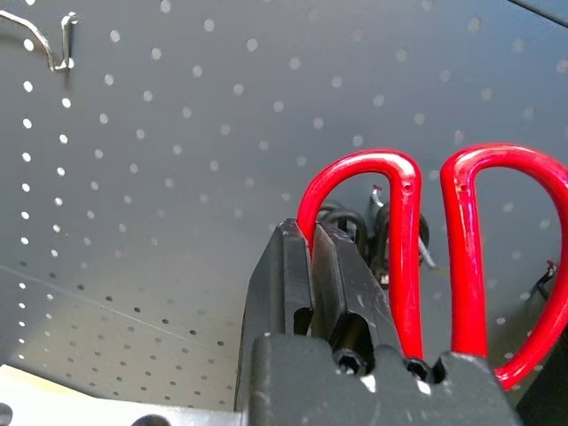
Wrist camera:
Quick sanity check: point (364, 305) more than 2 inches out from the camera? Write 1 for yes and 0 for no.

1

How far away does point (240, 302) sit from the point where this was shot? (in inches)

10.0 inches

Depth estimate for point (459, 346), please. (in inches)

3.7 inches

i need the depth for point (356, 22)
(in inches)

6.4 inches

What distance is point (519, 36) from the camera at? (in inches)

6.2 inches

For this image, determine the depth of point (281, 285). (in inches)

3.2 inches

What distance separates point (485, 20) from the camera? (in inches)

6.1 inches

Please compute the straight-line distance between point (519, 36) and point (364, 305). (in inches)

6.2 inches

